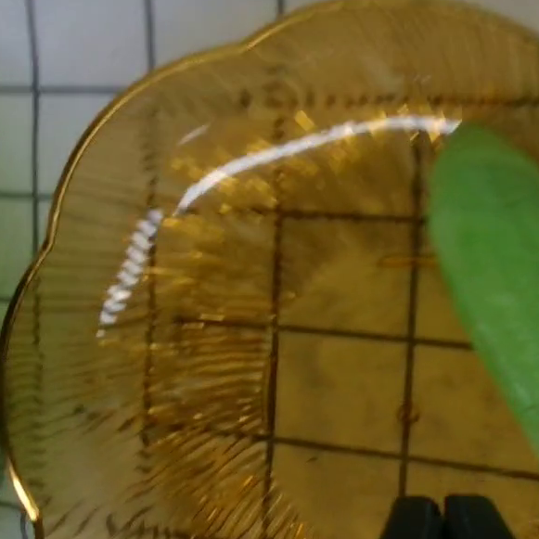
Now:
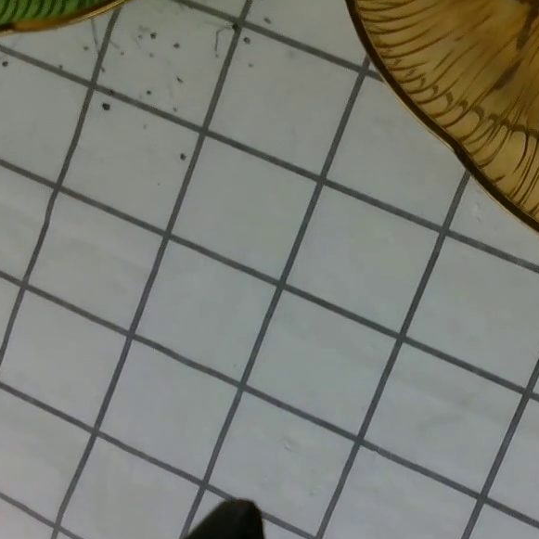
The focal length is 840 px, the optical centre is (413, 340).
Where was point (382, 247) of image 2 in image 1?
out of view
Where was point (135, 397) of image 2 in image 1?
out of view
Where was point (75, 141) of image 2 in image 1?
out of view
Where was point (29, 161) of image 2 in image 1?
out of view
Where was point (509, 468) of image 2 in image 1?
out of view
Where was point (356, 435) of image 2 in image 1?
out of view
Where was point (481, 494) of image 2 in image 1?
out of view
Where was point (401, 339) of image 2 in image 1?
out of view
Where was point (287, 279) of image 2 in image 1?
out of view
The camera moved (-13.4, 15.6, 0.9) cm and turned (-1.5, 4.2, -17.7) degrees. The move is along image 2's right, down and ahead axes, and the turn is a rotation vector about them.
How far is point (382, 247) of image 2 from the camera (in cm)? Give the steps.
In image 1: out of view, so can't triangulate
Depth ≈ 30.0 cm
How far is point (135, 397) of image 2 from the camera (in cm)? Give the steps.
In image 1: out of view, so can't triangulate
Depth ≈ 32.0 cm
